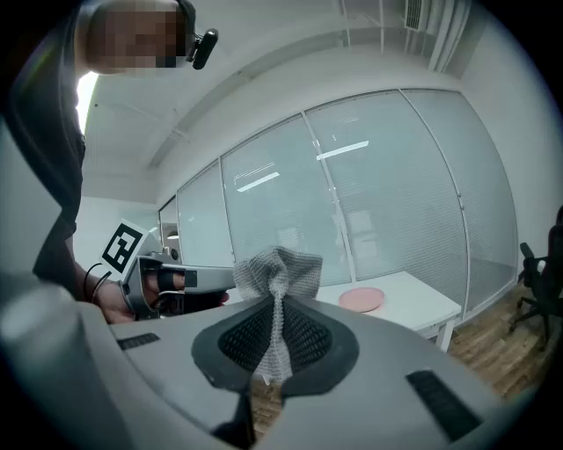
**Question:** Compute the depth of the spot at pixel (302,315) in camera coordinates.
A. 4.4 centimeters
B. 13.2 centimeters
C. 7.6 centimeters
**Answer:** C. 7.6 centimeters

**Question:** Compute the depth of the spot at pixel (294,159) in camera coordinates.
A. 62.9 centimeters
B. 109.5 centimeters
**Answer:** B. 109.5 centimeters

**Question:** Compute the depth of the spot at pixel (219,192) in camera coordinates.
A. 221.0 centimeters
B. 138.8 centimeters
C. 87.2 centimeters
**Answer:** B. 138.8 centimeters

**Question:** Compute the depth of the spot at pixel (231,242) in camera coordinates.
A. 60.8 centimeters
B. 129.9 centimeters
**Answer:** B. 129.9 centimeters

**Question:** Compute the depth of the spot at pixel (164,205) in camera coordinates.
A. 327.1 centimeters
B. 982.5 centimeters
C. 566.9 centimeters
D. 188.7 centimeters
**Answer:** D. 188.7 centimeters

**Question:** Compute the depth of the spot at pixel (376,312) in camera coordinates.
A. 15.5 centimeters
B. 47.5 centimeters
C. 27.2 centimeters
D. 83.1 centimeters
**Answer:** B. 47.5 centimeters

